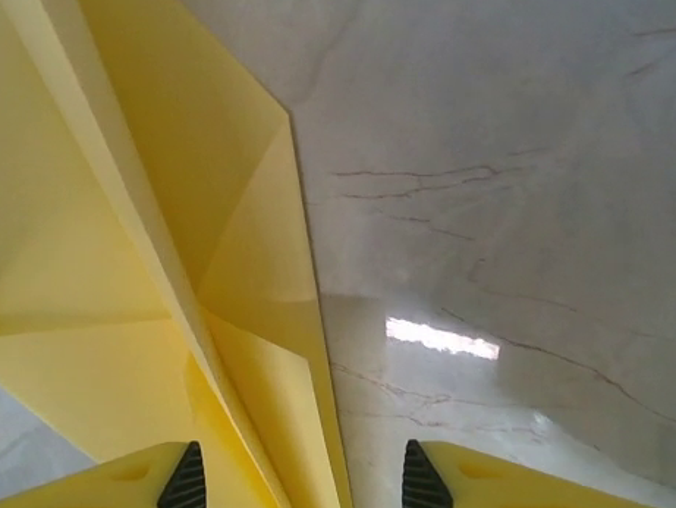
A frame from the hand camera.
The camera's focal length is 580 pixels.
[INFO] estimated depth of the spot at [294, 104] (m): 0.113
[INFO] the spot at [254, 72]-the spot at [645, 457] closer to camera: spot at [645, 457]
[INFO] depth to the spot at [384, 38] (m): 0.099
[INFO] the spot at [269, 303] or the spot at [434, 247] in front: spot at [434, 247]
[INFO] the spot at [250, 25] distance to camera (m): 0.113
